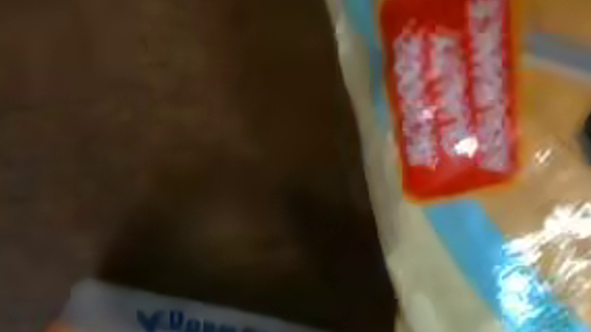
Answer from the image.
Input: I need the actual distance from the surface at (210,156) to the surface at (314,50), not the on-screen one. Use mm.
Output: 28 millimetres
Input: At what distance from the camera does the surface at (536,164) appear, in mm?
Output: 89 millimetres
Input: So how far away from us is the surface at (517,289) in this picture, in mm?
Output: 97 millimetres
Input: The surface at (542,119) is how far from the camera, in mm?
Output: 86 millimetres
Input: what is distance of the surface at (210,156) to the camera
Use mm.
Output: 131 millimetres
Input: Is the surface at (314,50) more than 80 millimetres from where the picture was taken? True or false?
Output: true
